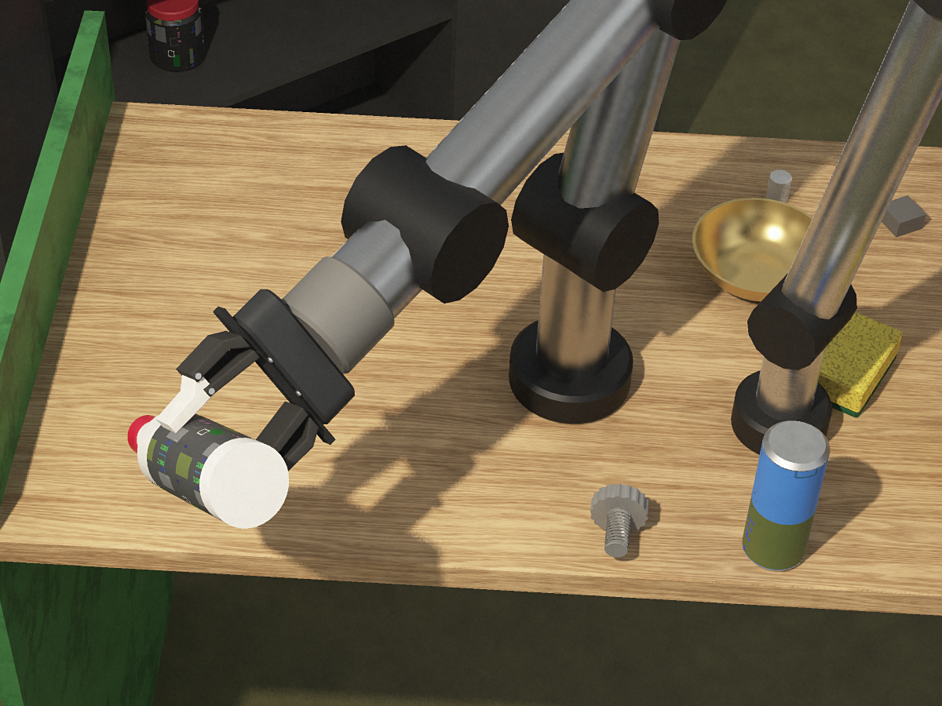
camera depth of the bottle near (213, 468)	130 centimeters
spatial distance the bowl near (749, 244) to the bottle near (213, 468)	78 centimeters
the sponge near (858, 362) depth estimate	176 centimeters
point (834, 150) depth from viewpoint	202 centimeters
